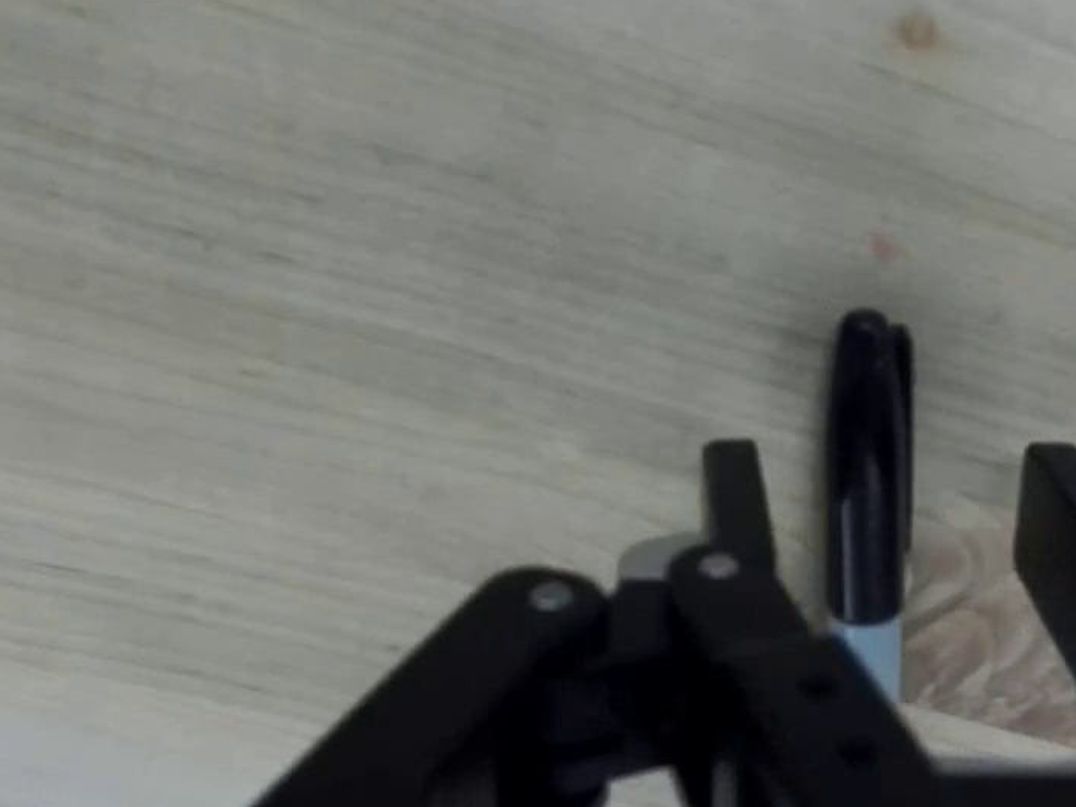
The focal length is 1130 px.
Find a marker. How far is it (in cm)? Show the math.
Location: (864, 493)
Endpoints: (824, 503), (910, 505)
Size in pixels = sqrt((910 - 824)**2 + (505 - 503)**2) = 86 px
Physical size ~ 1.3 cm
Depth = focal length * physical size / size in pixels = 1130 * 1.3 / 86 = 17.1 cm
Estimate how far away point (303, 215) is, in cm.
17.4
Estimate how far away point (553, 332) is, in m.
0.18
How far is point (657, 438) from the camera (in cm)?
18.4
